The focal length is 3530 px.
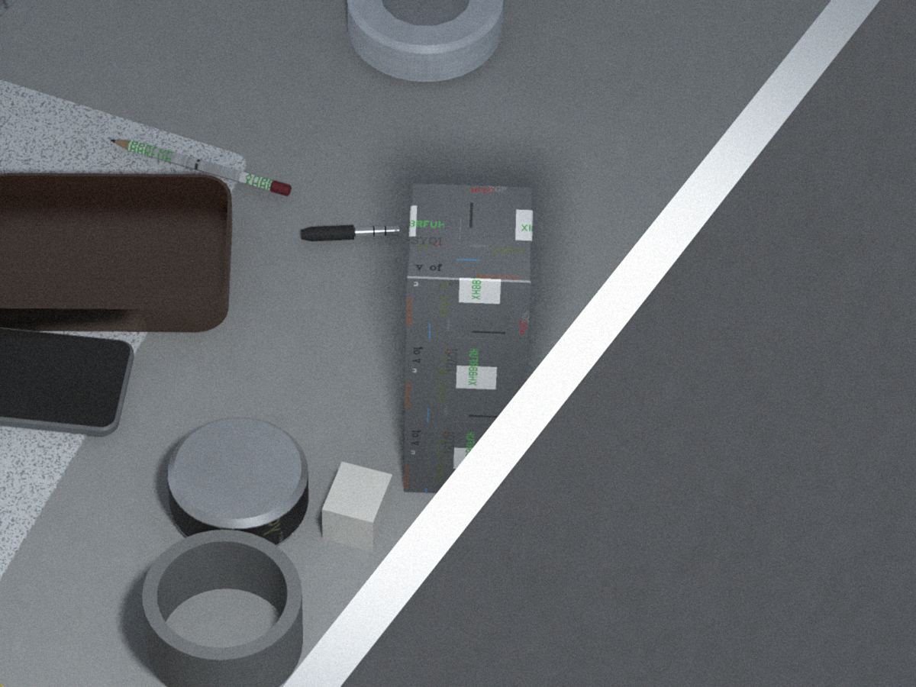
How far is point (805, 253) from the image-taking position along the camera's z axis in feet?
5.969

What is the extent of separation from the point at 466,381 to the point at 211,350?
0.224 m

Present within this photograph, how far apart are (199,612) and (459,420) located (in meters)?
0.193

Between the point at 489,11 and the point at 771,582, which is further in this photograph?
the point at 489,11

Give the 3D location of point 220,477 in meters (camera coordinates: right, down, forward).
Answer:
(-0.143, 0.081, 2.126)

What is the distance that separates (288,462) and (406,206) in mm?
253

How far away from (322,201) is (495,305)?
1.048 ft

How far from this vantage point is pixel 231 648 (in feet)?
6.664

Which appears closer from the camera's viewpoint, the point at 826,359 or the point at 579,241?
the point at 826,359

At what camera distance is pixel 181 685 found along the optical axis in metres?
2.057

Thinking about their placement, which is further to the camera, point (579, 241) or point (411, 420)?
point (579, 241)

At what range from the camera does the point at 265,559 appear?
2.080 metres

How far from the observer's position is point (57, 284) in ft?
7.414

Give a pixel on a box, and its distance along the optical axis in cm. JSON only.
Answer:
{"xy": [462, 320], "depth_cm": 203.8}

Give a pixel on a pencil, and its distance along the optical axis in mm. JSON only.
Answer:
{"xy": [205, 166], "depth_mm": 2322}

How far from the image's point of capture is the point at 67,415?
2.185 meters

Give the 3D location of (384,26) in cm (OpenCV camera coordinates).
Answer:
(-4.9, -21.3, 237.2)

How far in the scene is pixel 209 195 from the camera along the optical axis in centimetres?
230.8

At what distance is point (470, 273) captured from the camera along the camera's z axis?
2012 millimetres
